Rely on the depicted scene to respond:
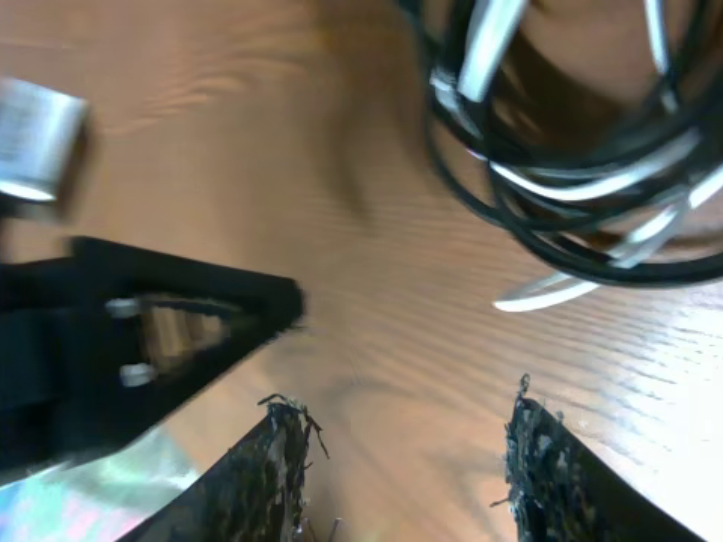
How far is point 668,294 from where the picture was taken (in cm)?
14.9

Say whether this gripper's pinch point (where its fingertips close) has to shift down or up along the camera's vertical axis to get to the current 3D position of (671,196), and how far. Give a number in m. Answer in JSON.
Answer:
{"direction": "up", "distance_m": 0.057}

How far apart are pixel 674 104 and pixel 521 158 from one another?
4.8cm

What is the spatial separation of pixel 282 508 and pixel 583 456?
5.5cm

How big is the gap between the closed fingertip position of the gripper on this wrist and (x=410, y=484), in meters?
0.208

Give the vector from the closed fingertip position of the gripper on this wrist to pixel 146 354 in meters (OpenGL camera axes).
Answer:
(-0.073, 0.008, -0.063)

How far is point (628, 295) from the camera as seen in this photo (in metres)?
0.159

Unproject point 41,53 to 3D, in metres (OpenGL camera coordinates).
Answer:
(-0.443, 0.302, -0.703)

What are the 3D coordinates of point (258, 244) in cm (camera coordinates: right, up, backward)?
(-7.9, 2.0, -38.4)

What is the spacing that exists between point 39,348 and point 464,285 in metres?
0.158

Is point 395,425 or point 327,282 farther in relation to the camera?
point 327,282

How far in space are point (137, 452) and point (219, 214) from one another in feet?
2.072

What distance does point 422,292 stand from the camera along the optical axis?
0.243 metres

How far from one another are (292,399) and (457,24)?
0.299 metres

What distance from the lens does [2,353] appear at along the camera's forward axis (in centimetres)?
13.9

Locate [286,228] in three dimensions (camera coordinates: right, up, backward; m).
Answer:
(-0.051, 0.030, -0.343)

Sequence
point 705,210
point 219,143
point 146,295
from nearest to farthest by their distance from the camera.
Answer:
point 705,210 < point 146,295 < point 219,143

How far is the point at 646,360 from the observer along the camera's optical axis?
0.158 meters

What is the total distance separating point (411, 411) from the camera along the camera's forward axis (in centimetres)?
26.8

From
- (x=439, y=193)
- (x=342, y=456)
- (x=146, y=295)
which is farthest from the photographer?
(x=342, y=456)

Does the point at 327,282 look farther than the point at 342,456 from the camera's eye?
No

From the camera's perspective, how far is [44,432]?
142mm

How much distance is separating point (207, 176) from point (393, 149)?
25.6 cm

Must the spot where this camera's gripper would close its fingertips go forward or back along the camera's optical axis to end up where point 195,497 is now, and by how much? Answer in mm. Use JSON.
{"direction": "back", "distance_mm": 27}

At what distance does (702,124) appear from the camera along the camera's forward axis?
123 mm

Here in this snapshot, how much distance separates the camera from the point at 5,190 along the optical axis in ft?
0.566
